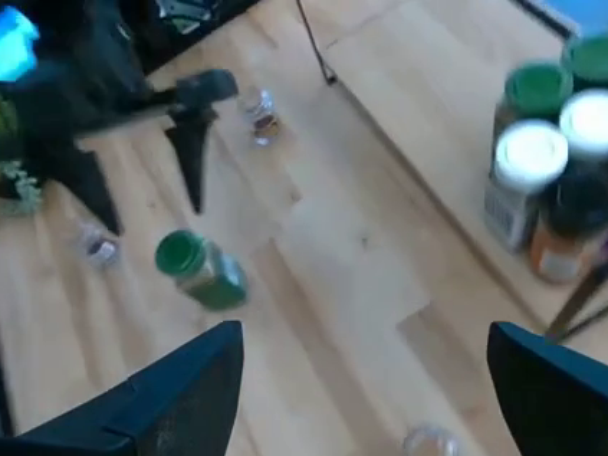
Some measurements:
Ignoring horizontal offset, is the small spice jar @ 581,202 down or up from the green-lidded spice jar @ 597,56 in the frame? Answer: down
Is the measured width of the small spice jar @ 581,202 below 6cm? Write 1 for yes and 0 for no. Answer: 1
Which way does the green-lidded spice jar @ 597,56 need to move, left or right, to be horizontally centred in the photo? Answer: left
